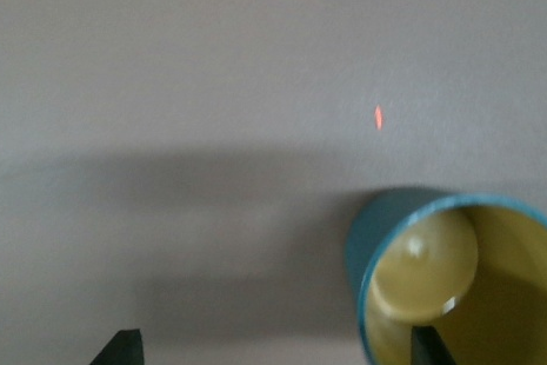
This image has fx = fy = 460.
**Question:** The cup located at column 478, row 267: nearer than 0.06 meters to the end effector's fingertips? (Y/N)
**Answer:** N

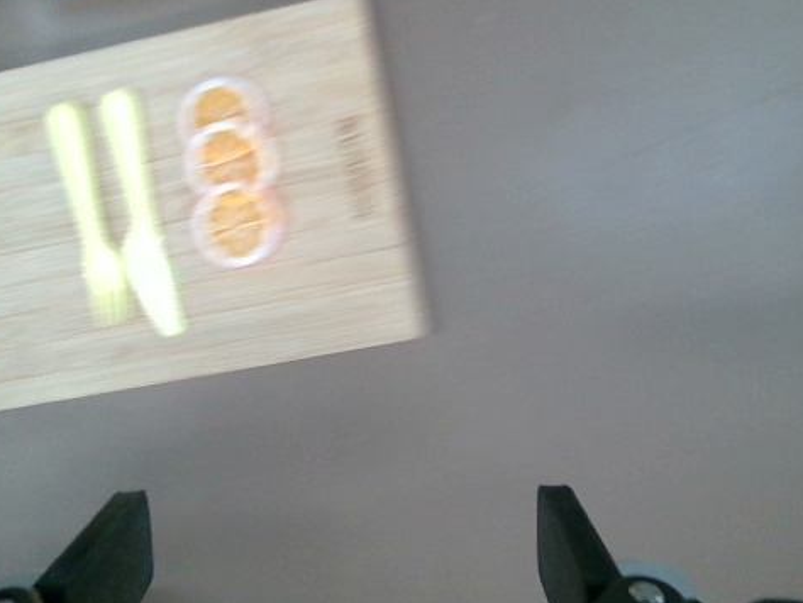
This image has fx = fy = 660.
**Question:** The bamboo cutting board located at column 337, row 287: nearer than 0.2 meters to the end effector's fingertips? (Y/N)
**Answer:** N

